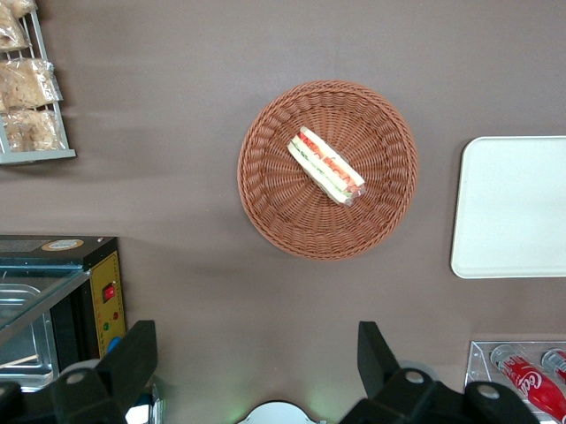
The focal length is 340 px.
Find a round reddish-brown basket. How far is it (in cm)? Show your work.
Position in the image: (266, 203)
Endpoints: (310, 258), (345, 82)
Span in pixels = sqrt((345 - 310)^2 + (258 - 82)^2) = 179 px
Real span: about 29.0 cm
Distance from the camera = focal length * real span / span in pixels = 340 * 29.0 / 179 = 55.1 cm
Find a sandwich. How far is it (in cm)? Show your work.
Position in the image: (326, 167)
Endpoints: (313, 179), (338, 153)
Span in pixels = sqrt((338 - 313)^2 + (179 - 153)^2) = 36 px
Real span: about 5.4 cm
Distance from the camera = focal length * real span / span in pixels = 340 * 5.4 / 36 = 51.0 cm
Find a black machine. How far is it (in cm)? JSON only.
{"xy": [89, 292], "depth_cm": 53.5}
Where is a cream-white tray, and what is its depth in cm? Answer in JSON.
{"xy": [513, 208], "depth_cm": 62.7}
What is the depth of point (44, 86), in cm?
53.4
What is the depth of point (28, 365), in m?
0.58
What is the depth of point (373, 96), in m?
0.53
